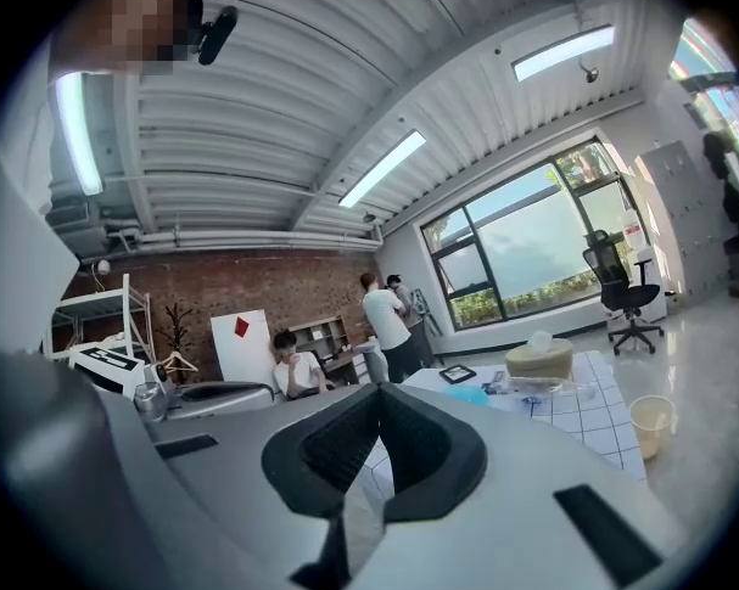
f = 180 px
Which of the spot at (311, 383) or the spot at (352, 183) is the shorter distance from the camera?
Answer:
the spot at (311, 383)
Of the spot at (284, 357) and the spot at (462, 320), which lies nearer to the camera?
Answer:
the spot at (284, 357)
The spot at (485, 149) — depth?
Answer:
1.93 meters
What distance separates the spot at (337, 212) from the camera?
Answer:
2.78 meters
